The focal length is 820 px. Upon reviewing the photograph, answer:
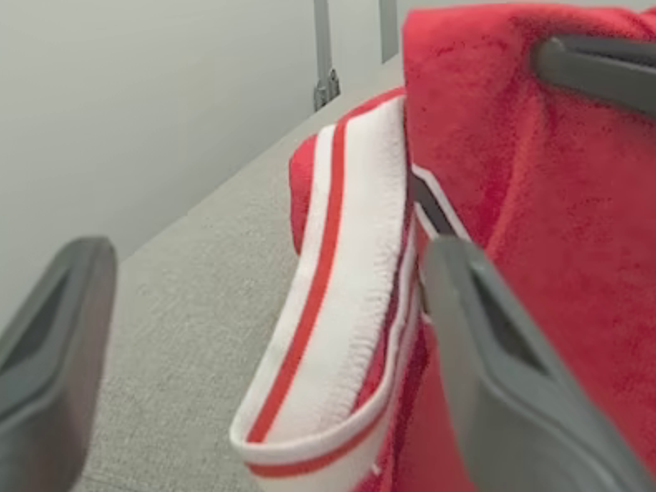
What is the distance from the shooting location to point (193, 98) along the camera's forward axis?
1.106 meters

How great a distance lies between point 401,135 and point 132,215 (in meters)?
0.860

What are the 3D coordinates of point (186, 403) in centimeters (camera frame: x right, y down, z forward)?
(-6.8, 7.5, 39.2)

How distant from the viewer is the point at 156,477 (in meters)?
0.368

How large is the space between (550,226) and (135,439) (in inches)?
10.39

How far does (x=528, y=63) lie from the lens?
178mm

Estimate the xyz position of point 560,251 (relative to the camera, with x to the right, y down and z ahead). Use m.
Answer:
(0.052, 0.001, 0.182)

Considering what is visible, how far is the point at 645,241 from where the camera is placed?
17.9 cm

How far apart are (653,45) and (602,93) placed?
0.045ft

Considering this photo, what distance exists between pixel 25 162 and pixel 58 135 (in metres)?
0.058

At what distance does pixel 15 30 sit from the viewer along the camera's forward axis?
779 mm

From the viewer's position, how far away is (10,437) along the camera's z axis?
7.7 centimetres

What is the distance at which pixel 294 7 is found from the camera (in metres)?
1.368

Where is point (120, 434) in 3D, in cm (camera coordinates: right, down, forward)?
(-9.9, 9.0, 38.9)

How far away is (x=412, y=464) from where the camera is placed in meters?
0.177

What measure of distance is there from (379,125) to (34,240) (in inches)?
28.87

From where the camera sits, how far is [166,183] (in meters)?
1.075
